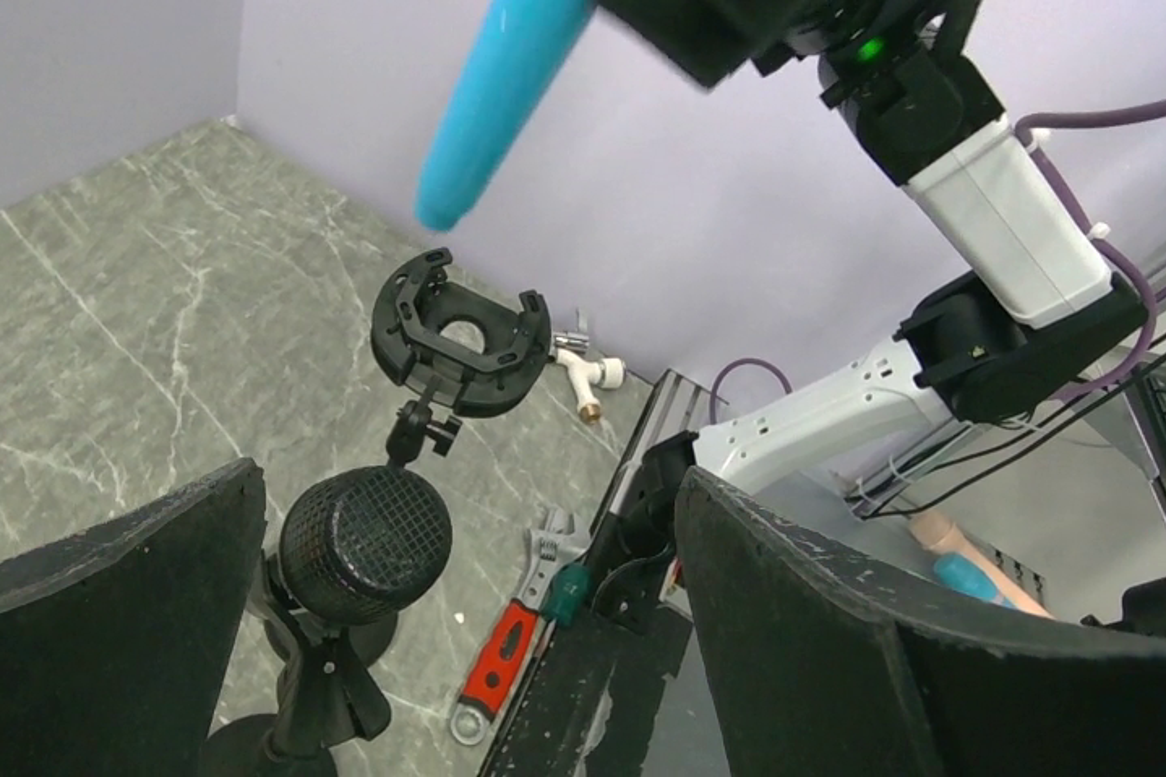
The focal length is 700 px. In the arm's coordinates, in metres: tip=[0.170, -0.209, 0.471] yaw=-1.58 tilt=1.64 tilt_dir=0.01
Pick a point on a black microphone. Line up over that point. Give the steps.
Black microphone: at (364, 544)
Going straight down, the gripper lands at: (414, 581)
Offset right in the image ~ -0.014 m
Offset up in the image ~ 0.006 m
Image right, in the arm's axes = (cos(yaw), sin(yaw)) = (cos(-1.58), sin(-1.58)) = (-0.009, -1.000)
Image up, in the arm's axes = (-sin(yaw), cos(yaw)) = (1.000, -0.009)
Move = offset right * image right + offset up * image up = -0.014 * (-0.009, -1.000) + 0.006 * (1.000, -0.009) = (0.006, 0.014) m
New position = tip + move = (0.170, -0.209) + (0.006, 0.014) = (0.176, -0.195) m
Distance to move = sqrt(0.006**2 + 0.014**2) = 0.015 m
Already lined up (within 0.02 m)? 0.015 < 0.02, so yes
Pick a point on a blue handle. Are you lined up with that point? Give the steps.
Blue handle: at (493, 98)
Going straight down, the gripper lands at: (414, 581)
Offset right in the image ~ 0.002 m
Offset up in the image ~ 0.176 m
Image right, in the arm's axes = (cos(yaw), sin(yaw)) = (cos(-1.58), sin(-1.58)) = (-0.009, -1.000)
Image up, in the arm's axes = (-sin(yaw), cos(yaw)) = (1.000, -0.009)
Move = offset right * image right + offset up * image up = 0.002 * (-0.009, -1.000) + 0.176 * (1.000, -0.009) = (0.176, -0.004) m
New position = tip + move = (0.170, -0.209) + (0.176, -0.004) = (0.346, -0.213) m
Distance to move = sqrt(0.176**2 + (-0.004)**2) = 0.176 m
Lined up (within 0.02 m)? 0.176 >= 0.02, so no
